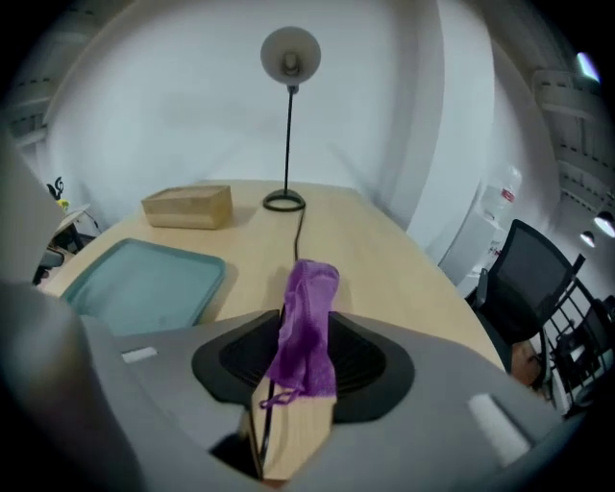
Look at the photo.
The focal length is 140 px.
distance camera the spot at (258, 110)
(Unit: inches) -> Roughly 24.0 inches from the viewpoint.
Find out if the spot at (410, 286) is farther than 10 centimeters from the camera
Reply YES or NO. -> YES
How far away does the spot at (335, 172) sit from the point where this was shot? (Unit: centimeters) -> Maybe 81.8 centimeters.
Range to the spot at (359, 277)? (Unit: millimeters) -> 213 millimeters from the camera.
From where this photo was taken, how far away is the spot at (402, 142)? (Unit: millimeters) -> 701 millimeters or so.
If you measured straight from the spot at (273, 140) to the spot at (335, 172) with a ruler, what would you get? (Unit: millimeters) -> Estimated: 409 millimeters.
